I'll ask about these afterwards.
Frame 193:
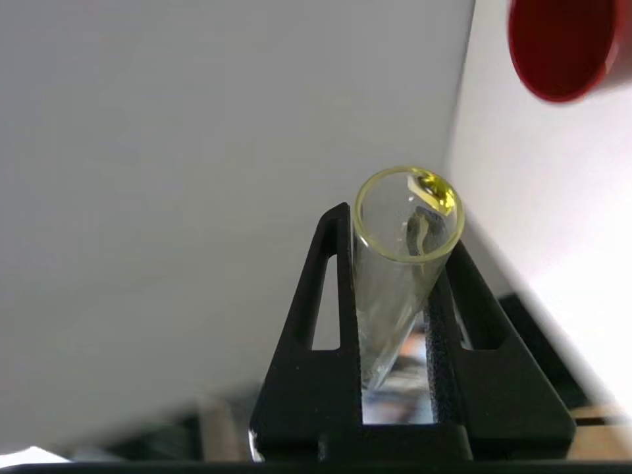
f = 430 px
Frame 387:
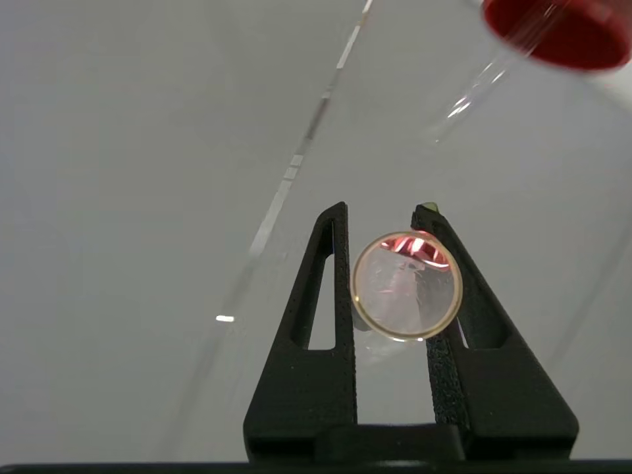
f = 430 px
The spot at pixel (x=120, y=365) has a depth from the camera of 476 millimetres.
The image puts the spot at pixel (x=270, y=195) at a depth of 439 millimetres.
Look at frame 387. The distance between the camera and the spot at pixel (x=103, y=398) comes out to 485 millimetres.
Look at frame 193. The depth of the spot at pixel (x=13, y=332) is 590 millimetres.
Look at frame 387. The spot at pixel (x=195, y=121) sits 411 millimetres from the camera.
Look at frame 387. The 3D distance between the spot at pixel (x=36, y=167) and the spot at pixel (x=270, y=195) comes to 216 millimetres.
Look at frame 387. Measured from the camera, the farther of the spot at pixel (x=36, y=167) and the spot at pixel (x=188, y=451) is the spot at pixel (x=188, y=451).
